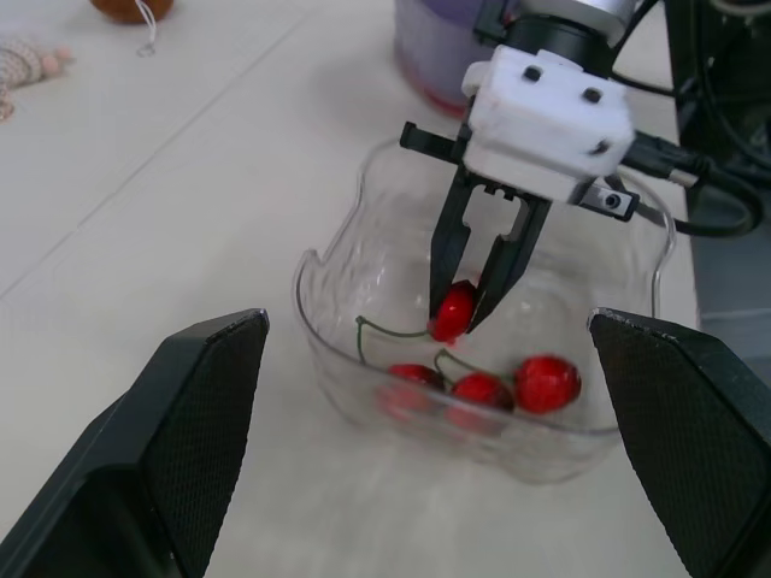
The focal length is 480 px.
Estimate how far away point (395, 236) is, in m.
0.302
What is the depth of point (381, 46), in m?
0.475
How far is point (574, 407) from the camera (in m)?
0.241
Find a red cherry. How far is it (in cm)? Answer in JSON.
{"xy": [547, 382], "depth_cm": 21.8}
